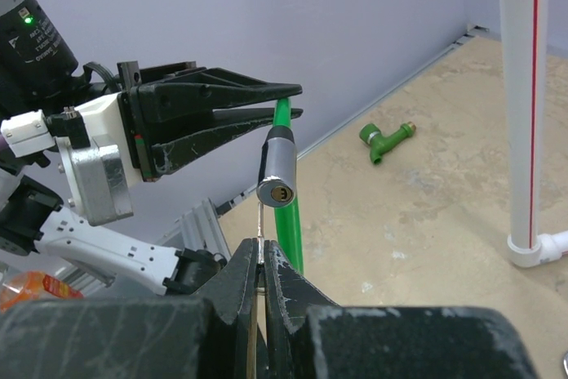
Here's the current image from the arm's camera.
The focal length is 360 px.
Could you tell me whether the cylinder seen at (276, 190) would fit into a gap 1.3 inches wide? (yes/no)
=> Yes.
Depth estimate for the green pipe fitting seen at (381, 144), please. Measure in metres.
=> Its depth is about 0.668 metres.
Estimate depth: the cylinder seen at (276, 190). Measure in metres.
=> Depth: 0.189 metres.
